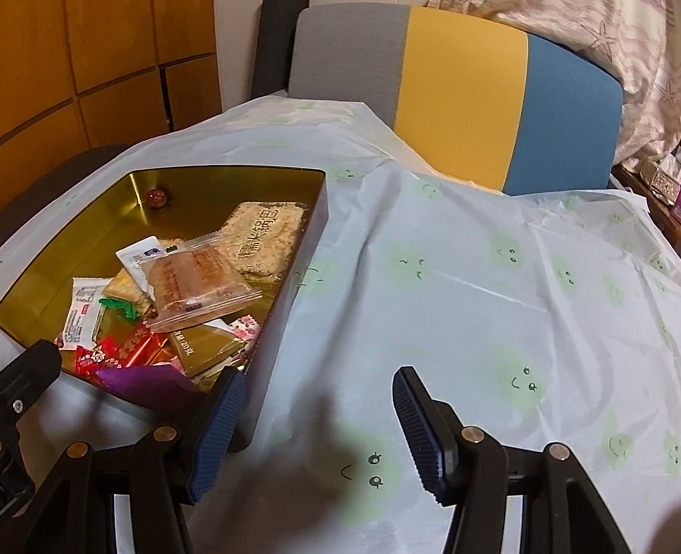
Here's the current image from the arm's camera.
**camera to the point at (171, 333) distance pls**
~0.191 metres

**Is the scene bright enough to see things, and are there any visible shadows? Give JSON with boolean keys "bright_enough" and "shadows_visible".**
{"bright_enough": true, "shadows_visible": true}

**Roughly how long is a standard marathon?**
A marathon is about 42.2 kilometres long.

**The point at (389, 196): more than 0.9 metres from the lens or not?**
no

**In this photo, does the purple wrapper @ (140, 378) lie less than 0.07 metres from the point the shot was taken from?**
no

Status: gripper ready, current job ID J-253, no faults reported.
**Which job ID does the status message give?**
The job ID is J-253.

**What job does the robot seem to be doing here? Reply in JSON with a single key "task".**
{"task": "probably picking up or sorting packaged snacks at an open box"}

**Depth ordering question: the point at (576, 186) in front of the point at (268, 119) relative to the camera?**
no

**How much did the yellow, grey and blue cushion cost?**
Can't tell from the photo.

